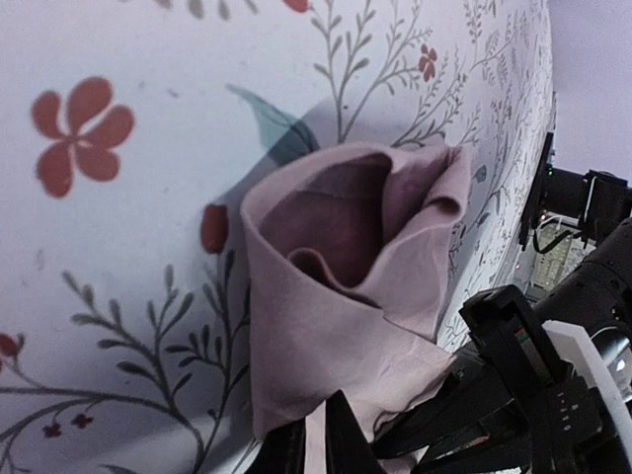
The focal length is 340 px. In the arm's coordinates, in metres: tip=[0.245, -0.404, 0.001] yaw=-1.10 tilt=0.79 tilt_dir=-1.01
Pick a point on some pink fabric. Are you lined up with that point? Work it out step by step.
Pink fabric: pixel (350, 224)
Going straight down, the gripper lands at: (301, 393)
Error right in the image ≈ 0.017 m
Error up in the image ≈ 0.052 m
Image right, in the arm's axes = (cos(yaw), sin(yaw)) = (cos(-1.10), sin(-1.10)) = (0.454, -0.891)
Image up, in the arm's axes = (-sin(yaw), cos(yaw)) = (0.891, 0.454)
Move = error right × image right + error up × image up = 0.017 × (0.454, -0.891) + 0.052 × (0.891, 0.454) = (0.054, 0.008) m
New position = tip + move = (0.245, -0.404) + (0.054, 0.008) = (0.299, -0.396) m
Length of the move = √(0.054² + 0.008²) = 0.055 m
Lined up (within 0.02 m)? 0.055 ≥ 0.02, so no
